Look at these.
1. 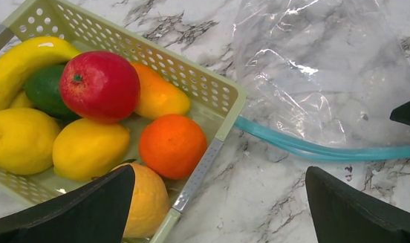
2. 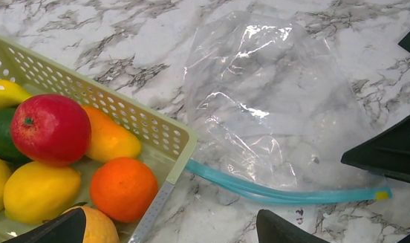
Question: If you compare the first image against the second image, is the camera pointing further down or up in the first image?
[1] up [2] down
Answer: [2]

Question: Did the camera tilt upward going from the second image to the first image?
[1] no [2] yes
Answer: [1]

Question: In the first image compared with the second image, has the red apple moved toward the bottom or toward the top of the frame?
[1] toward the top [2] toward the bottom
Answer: [1]

